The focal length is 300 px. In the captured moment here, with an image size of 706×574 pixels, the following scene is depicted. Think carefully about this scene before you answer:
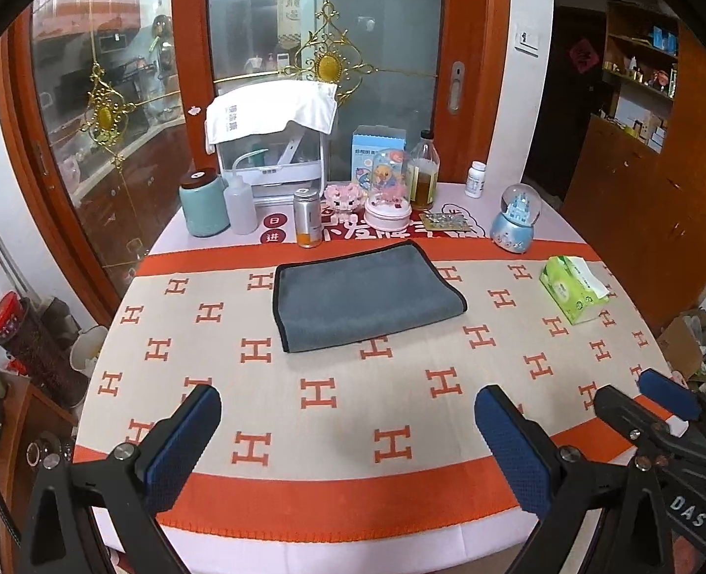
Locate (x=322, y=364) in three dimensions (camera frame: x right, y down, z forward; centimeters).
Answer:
(-4.3, 10.8, 41.5)

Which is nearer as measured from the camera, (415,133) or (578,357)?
(578,357)

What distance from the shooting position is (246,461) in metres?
0.31

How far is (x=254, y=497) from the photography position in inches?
10.86

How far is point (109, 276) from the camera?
1012 mm

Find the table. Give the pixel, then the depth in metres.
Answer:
(258, 554), 0.224 metres

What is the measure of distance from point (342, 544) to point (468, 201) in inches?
32.57

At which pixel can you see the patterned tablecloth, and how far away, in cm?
(396, 500), 28.3 cm

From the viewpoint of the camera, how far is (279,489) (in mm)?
287

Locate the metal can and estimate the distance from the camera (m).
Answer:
(308,216), 0.558 m

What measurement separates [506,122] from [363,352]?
2.663 feet

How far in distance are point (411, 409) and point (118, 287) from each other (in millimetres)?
1330

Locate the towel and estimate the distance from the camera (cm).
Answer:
(366,295), 49.6 cm

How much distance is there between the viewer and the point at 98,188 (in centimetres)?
75.5

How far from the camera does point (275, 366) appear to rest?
0.41 meters

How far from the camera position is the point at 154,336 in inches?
16.95

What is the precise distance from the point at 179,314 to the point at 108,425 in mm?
234

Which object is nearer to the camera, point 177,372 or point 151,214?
point 177,372

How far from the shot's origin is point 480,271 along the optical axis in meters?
0.57

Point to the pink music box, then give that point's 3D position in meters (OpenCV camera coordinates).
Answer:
(389, 209), at (0.078, -0.167, 0.638)

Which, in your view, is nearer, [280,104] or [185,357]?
[185,357]

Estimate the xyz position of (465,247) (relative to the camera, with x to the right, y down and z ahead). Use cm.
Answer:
(24.4, -8.8, 62.8)
